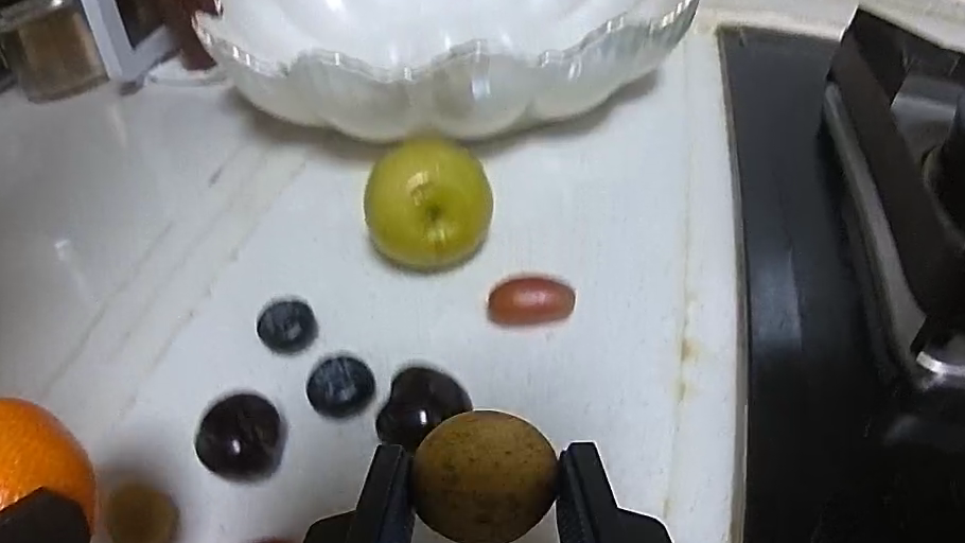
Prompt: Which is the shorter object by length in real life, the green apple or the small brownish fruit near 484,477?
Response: The small brownish fruit

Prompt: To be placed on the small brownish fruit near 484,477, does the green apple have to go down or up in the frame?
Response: Down

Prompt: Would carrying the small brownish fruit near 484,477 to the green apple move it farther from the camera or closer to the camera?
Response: Farther

